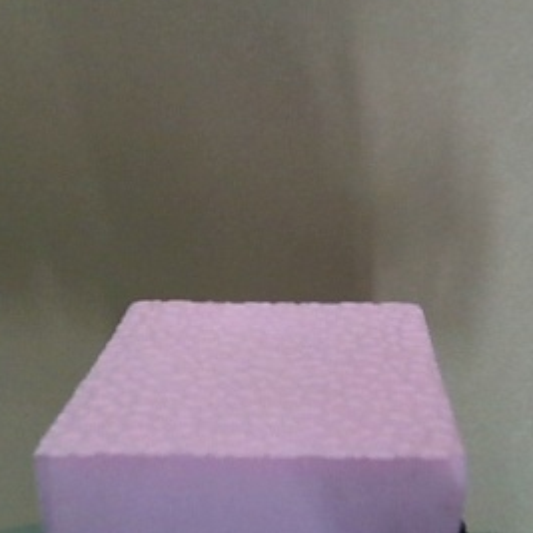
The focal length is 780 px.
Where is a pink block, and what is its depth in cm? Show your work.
Location: (254, 462)
Edge pixels: (40, 497), (464, 497)
Apparent size = 464 − 40 = 424 px
True size ≈ 5.8 cm
Distance = focal length × true size / apparent size = 780 × 5.8 / 424 = 10.7 cm
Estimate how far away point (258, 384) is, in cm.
12.3
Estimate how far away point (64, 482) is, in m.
0.105
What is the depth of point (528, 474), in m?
0.199
